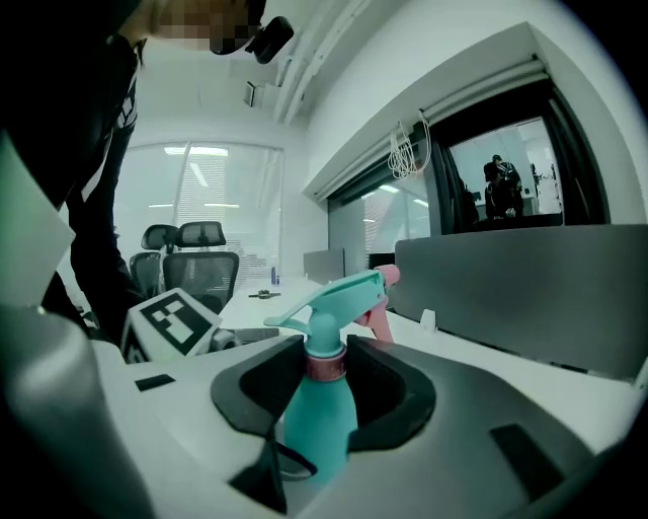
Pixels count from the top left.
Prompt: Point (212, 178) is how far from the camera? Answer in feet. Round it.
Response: 4 feet.

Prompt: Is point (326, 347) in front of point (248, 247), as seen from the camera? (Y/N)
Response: Y.

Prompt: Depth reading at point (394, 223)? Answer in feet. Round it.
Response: 4 feet.

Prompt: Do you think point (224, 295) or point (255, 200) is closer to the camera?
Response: Point (224, 295).

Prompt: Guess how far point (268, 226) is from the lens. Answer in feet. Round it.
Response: 5 feet.

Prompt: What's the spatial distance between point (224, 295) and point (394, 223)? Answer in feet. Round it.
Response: 5 feet.

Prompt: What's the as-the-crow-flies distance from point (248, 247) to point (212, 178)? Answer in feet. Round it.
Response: 3 feet.

